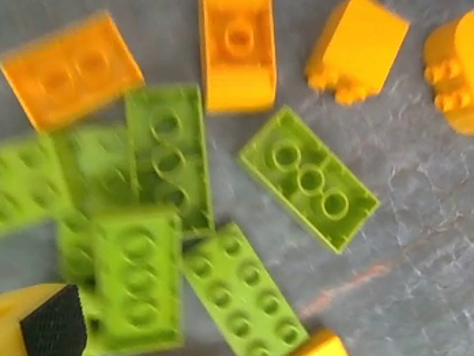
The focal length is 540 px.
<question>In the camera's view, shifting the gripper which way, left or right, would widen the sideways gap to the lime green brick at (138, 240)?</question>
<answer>right</answer>
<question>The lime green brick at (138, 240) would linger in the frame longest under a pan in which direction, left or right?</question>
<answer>left</answer>
